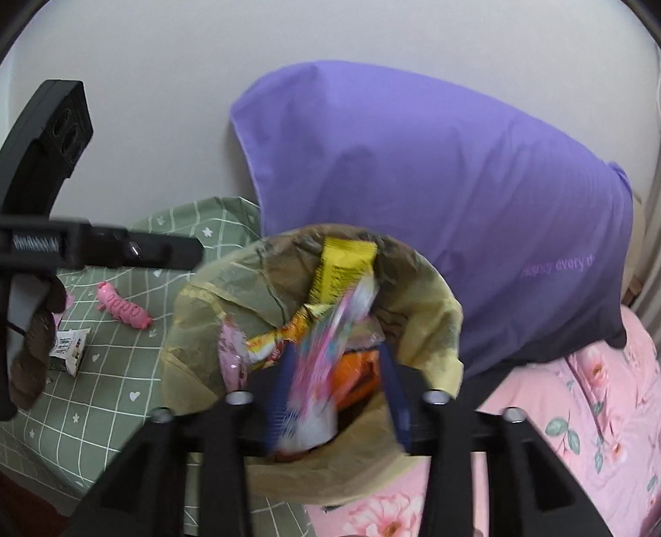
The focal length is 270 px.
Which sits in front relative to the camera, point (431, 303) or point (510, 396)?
Point (431, 303), by the look of it.

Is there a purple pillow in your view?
Yes, a purple pillow is leaning against the wall.

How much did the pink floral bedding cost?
Can't tell from the photo.

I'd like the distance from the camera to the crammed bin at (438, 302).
Estimated at 162 mm.

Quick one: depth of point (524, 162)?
300 mm from the camera.

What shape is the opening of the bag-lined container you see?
Its opening is roughly round.

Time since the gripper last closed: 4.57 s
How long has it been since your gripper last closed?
4.57 s

